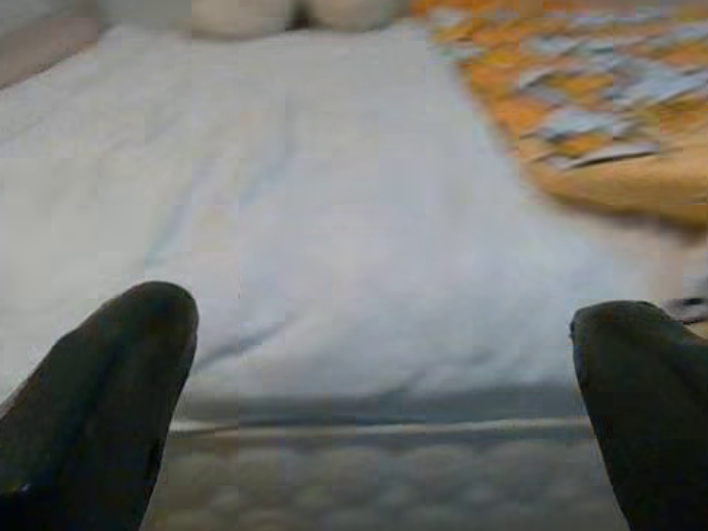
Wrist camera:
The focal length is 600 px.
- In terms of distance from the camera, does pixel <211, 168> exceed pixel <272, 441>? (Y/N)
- Y
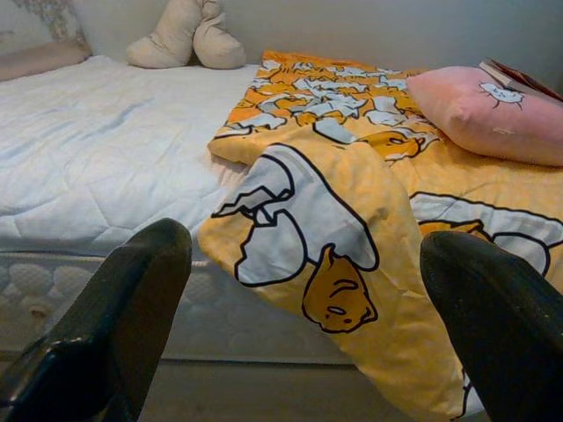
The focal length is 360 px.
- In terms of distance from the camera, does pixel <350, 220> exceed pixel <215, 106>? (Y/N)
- N
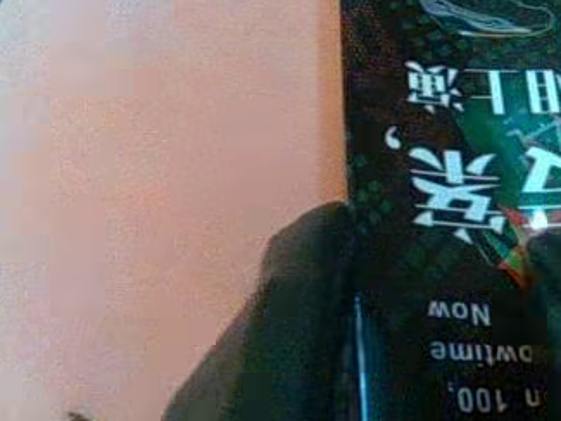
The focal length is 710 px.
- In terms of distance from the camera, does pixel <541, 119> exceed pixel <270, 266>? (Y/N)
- Y
